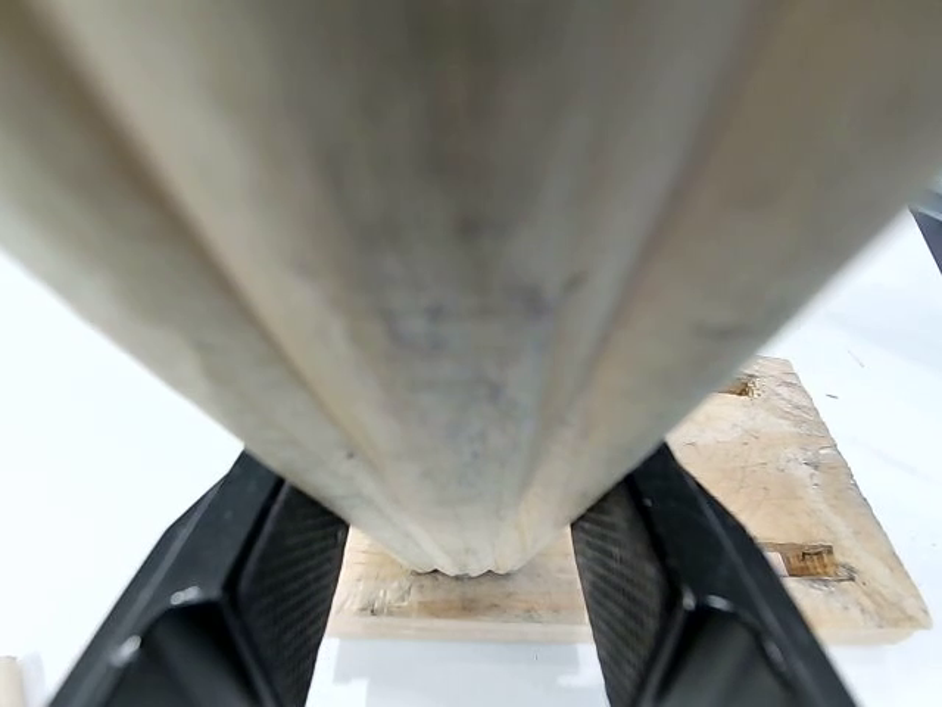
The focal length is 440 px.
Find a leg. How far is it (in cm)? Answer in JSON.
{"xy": [442, 295], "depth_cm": 3.7}
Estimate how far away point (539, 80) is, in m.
0.028
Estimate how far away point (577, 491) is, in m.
0.065
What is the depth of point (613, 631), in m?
0.066
